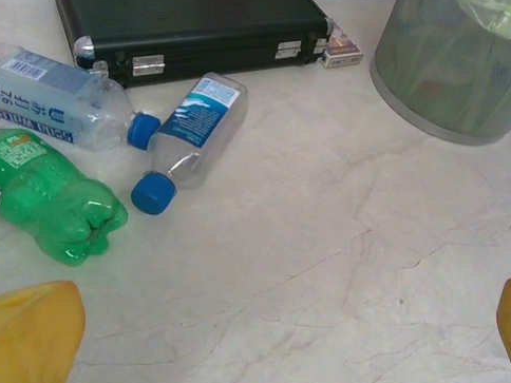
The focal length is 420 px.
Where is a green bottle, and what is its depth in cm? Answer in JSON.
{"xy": [34, 193], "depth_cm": 28.7}
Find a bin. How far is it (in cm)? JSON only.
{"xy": [483, 40], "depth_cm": 40.8}
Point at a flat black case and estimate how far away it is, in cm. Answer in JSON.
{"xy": [182, 10], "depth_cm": 45.3}
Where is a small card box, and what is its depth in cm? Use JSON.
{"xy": [342, 51], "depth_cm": 56.4}
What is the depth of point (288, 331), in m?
0.321
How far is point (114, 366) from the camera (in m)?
0.277
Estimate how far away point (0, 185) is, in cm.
28.5
